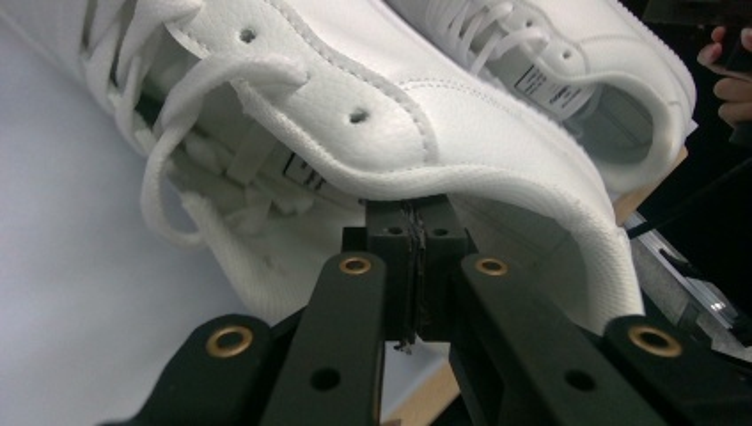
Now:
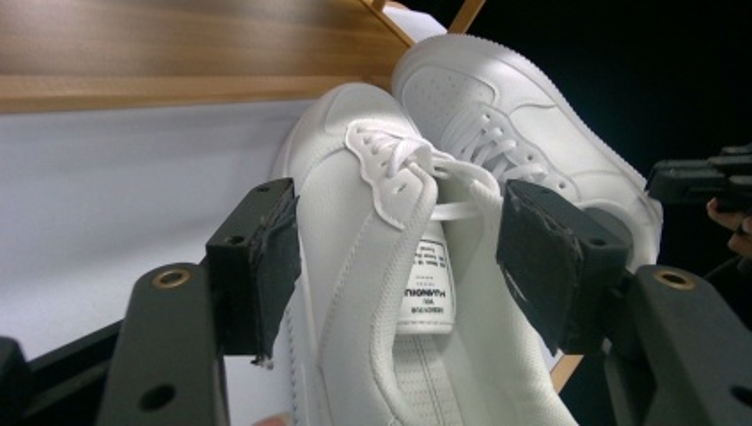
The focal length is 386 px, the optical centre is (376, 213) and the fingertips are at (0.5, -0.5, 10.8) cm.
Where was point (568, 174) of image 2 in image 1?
[575, 41]
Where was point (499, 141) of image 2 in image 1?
[492, 6]
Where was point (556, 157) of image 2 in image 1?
[561, 19]
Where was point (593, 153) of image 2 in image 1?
[610, 16]
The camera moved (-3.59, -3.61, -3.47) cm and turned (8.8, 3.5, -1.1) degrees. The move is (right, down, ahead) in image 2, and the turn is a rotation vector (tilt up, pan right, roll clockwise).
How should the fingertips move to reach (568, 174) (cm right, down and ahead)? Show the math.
Match in image 1: (575, 41)
Lens distortion: small
Without the rotation = (575, 41) rotated by (-8.8, -3.5, 1.1) degrees = (539, 115)
Disparity in y = 115 - 174 = -59 px
Pixels from centre = 115 - 213 = -98 px
Depth = (focal length * move down - pixels from centre * move ahead) / disparity = (386 * (-3.61) - (-98) * (-3.47)) / (-59) = (-1393.46 - 340.06) / (-59) = -1733.52 / (-59) = 29.4 cm
Right of the camera = (x - centre x) * depth / focal length = (568 - 376) * 29.4 / 386 = 14.6 cm
Down from the camera = (y - centre y) * depth / focal length = (174 - 213) * 29.4 / 386 = -3.0 cm
From the fingertips = (right, down, depth) - fingertips = (14.6, -3.0, 29.4) - (0.5, -0.5, 10.8) = (14.1, -2.5, 18.6) cm
If I closed now, would that point be between the fingertips? no
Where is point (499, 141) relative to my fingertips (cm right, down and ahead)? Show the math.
Match in image 1: (492, 6)
Lens distortion: small
Without the rotation = (492, 6) rotated by (-8.8, -3.5, 1.1) degrees = (463, 81)
Disparity in y = 81 - 141 = -60 px
Pixels from centre = 81 - 213 = -132 px
Depth = (focal length * move down - pixels from centre * move ahead) / disparity = (386 * (-3.61) - (-132) * (-3.47)) / (-60) = (-1393.46 - 458.04) / (-60) = -1851.5 / (-60) = 30.9 cm
Right of the camera = (x - centre x) * depth / focal length = (499 - 376) * 30.9 / 386 = 9.8 cm
Down from the camera = (y - centre y) * depth / focal length = (141 - 213) * 30.9 / 386 = -5.8 cm
From the fingertips = (right, down, depth) - fingertips = (9.8, -5.8, 30.9) - (0.5, -0.5, 10.8) = (9.3, -5.3, 20.1) cm
If I closed now, would that point be between the fingertips? no
